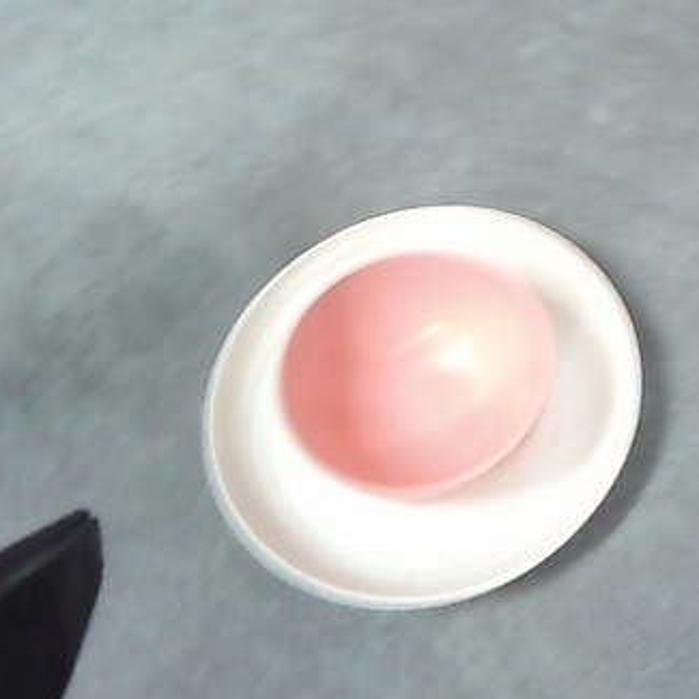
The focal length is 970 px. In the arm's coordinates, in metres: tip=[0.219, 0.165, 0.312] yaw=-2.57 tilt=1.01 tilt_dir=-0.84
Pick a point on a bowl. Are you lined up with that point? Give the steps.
Bowl: at (418, 368)
Going straight down, the gripper lands: below the image
Error right in the image ~ -0.083 m
Error up in the image ~ 0.193 m
Image right, in the arm's axes = (cos(yaw), sin(yaw)) = (cos(-2.57), sin(-2.57)) = (-0.841, -0.541)
Image up, in the arm's axes = (-sin(yaw), cos(yaw)) = (0.541, -0.841)
Move = error right * image right + error up * image up = -0.083 * (-0.841, -0.541) + 0.193 * (0.541, -0.841) = (0.174, -0.117) m
Target = tip + move = (0.219, 0.165) + (0.174, -0.117) = (0.393, 0.048) m
Length of the move = sqrt(0.174**2 + (-0.117)**2) = 0.210 m
Lined up (within 0.02 m)? 0.210 >= 0.02, so no
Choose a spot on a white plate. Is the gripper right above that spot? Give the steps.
White plate: at (360, 547)
Going straight down, the gripper lands: below the image
Error right in the image ~ -0.109 m
Error up in the image ~ 0.112 m
Image right, in the arm's axes = (cos(yaw), sin(yaw)) = (cos(-2.57), sin(-2.57)) = (-0.841, -0.541)
Image up, in the arm's axes = (-sin(yaw), cos(yaw)) = (0.541, -0.841)
Move = error right * image right + error up * image up = -0.109 * (-0.841, -0.541) + 0.112 * (0.541, -0.841) = (0.152, -0.035) m
Target = tip + move = (0.219, 0.165) + (0.152, -0.035) = (0.371, 0.130) m
Length of the move = sqrt(0.152**2 + (-0.035)**2) = 0.156 m
Lined up (within 0.02 m)? 0.156 >= 0.02, so no
